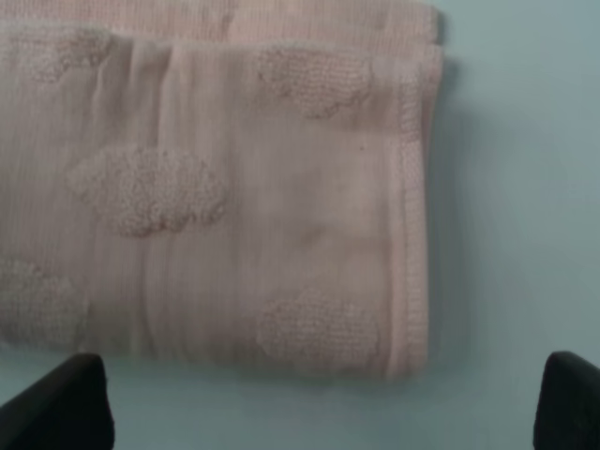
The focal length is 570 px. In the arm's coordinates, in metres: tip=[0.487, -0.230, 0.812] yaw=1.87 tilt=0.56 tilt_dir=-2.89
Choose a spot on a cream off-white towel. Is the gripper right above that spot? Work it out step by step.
Cream off-white towel: at (213, 203)
Where the gripper would land: (297, 352)
Offset right in the image ≈ -0.027 m
Offset up in the image ≈ 0.047 m
Image right, in the arm's axes = (cos(yaw), sin(yaw)) = (cos(1.87), sin(1.87)) = (-0.295, 0.956)
Image up, in the arm's axes = (-sin(yaw), cos(yaw)) = (-0.956, -0.295)
Move = offset right * image right + offset up * image up = -0.027 * (-0.295, 0.956) + 0.047 * (-0.956, -0.295) = (-0.037, -0.040) m
Goal = tip + move = (0.487, -0.230) + (-0.037, -0.040) = (0.450, -0.270) m
Distance to move = sqrt((-0.037)^2 + (-0.040)^2) = 0.054 m
Lined up (within 0.02 m)? 0.054 >= 0.02, so no
